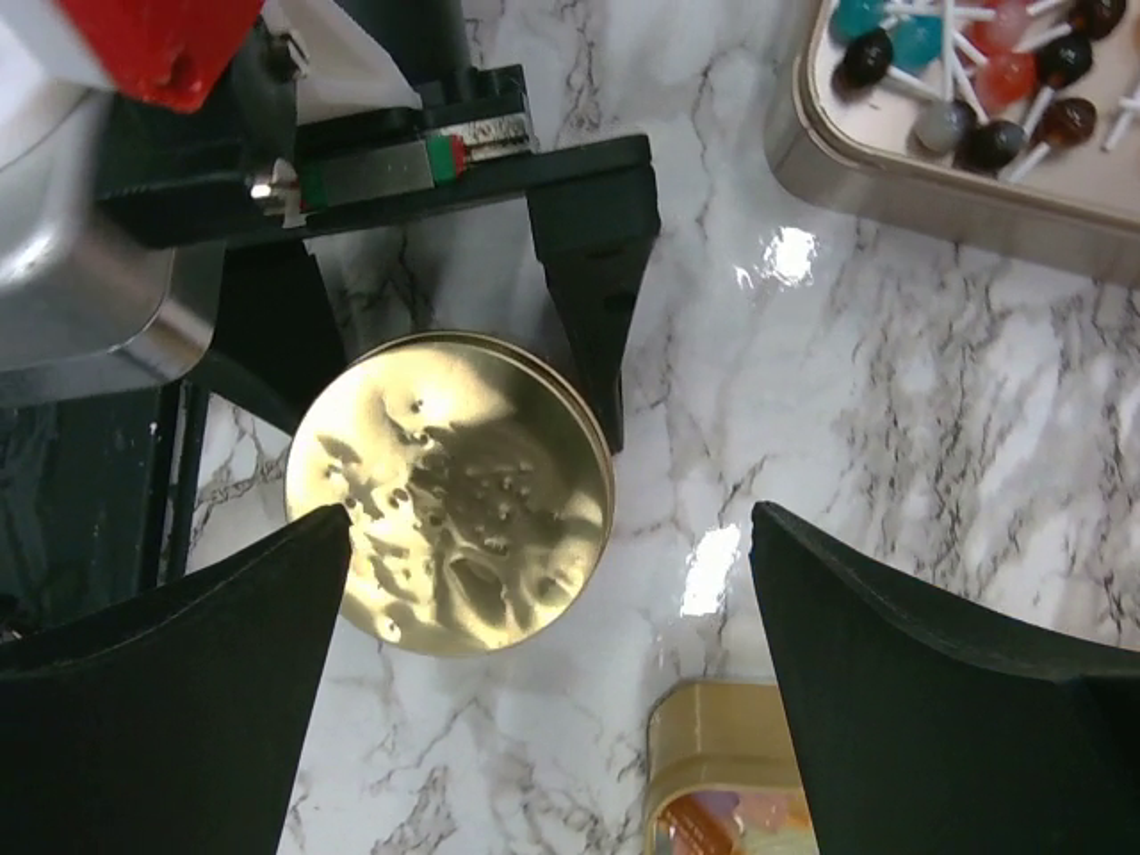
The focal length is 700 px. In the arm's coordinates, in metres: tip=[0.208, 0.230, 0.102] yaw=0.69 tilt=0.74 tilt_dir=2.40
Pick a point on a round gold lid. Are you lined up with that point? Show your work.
Round gold lid: at (465, 458)
Spot straight below the gripper: (561, 499)
Offset right in the picture ≈ -0.023 m
Offset up in the picture ≈ 0.010 m
Picture right, in the arm's axes = (cos(yaw), sin(yaw)) = (cos(0.69), sin(0.69)) = (0.771, 0.637)
Picture up, in the arm's axes = (-sin(yaw), cos(yaw)) = (-0.637, 0.771)
Move = offset right × picture right + offset up × picture up = -0.023 × (0.771, 0.637) + 0.010 × (-0.637, 0.771) = (-0.024, -0.007) m
Target = tip + move = (0.208, 0.230) + (-0.024, -0.007) = (0.184, 0.223) m
Length of the move = √((-0.024)² + (-0.007)²) = 0.025 m
Lined up (within 0.02 m)? 0.025 ≥ 0.02, so no
